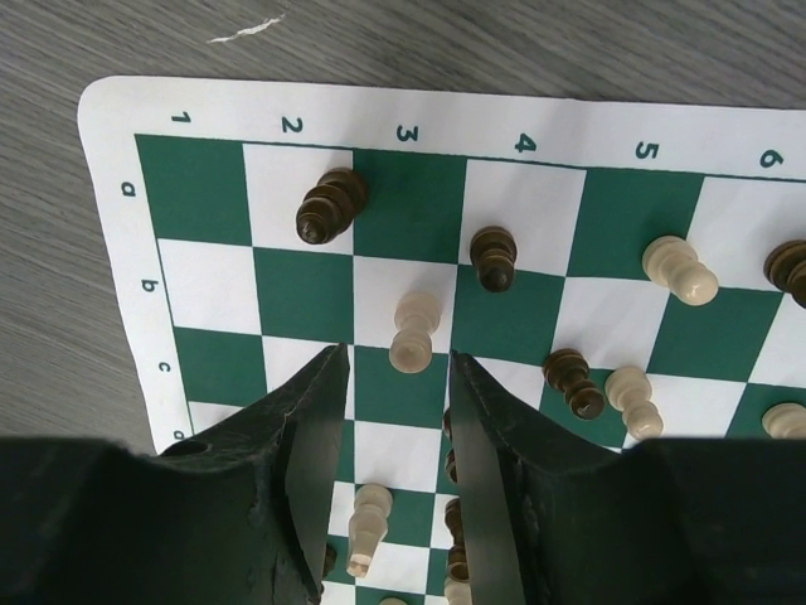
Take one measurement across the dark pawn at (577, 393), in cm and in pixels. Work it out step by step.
True size ≈ 2.7 cm
Opposite edges: (556, 352), (591, 419)
Apparent size = √((591 − 556)² + (419 − 352)²) = 76 px
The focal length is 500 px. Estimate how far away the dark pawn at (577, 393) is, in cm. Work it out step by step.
Distance = focal length × true size ÷ apparent size = 500 × 2.7 ÷ 76 = 17.8 cm
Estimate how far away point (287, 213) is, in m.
0.17
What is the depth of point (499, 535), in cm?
7.1
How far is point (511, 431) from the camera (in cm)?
8.4
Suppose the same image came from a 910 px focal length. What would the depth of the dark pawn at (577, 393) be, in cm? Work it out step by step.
Distance = focal length × true size ÷ apparent size = 910 × 2.7 ÷ 76 = 32.3 cm
